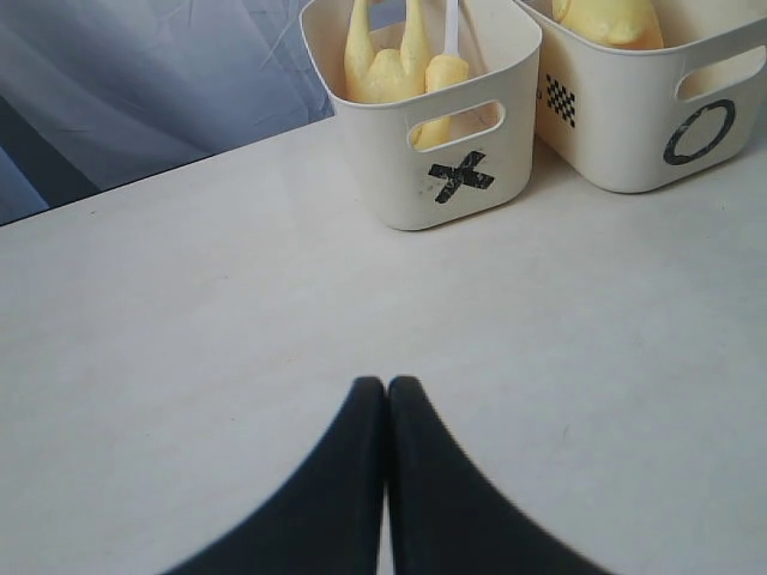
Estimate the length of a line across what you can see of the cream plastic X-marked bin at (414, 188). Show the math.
Physical span: about 16.1 cm
Edges: (336, 115), (533, 115)
Span in pixels = 533 - 336 = 197 px
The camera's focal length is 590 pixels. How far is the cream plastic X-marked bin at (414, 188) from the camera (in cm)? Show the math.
Depth = focal length * physical span / span in pixels = 590 * 16.1 / 197 = 48.2 cm
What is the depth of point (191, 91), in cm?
83.0
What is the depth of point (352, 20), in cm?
59.5
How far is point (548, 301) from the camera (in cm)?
46.3
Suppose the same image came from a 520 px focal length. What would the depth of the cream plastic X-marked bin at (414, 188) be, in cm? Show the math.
Depth = focal length * physical span / span in pixels = 520 * 16.1 / 197 = 42.5 cm
